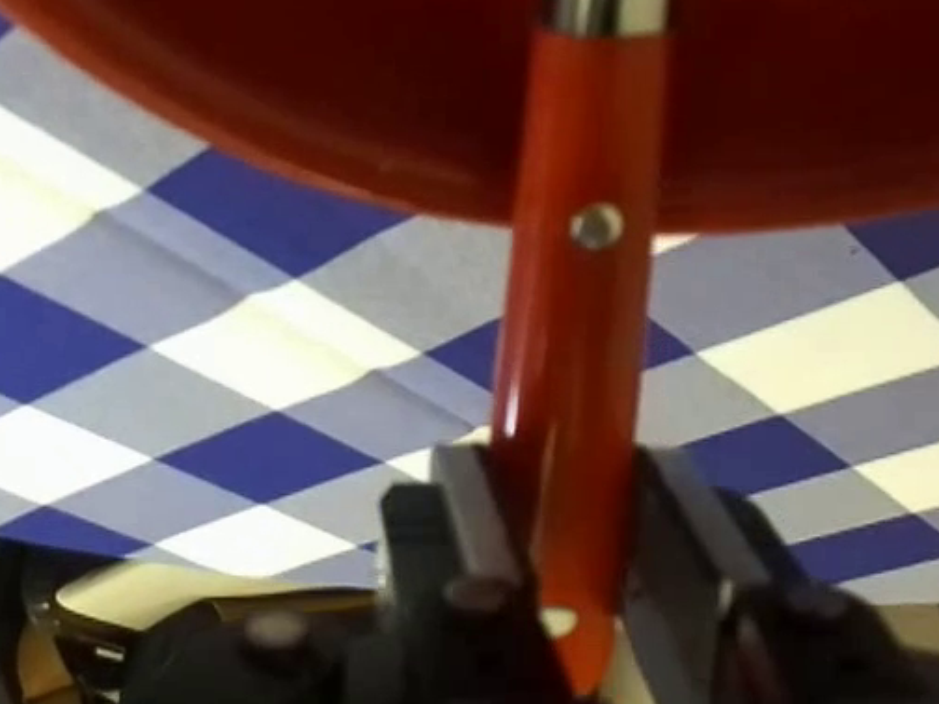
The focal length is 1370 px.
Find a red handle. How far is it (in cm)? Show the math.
Position in the image: (584, 289)
Opposite edges: (499, 352), (642, 366)
Span in pixels = √((642 - 499)² + (366 - 352)²) = 144 px
True span ≈ 1.6 cm
Distance from the camera = focal length · true span / span in pixels = 1370 · 1.6 / 144 = 15.2 cm
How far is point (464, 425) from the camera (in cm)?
33.4
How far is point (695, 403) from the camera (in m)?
0.321
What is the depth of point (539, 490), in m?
0.157
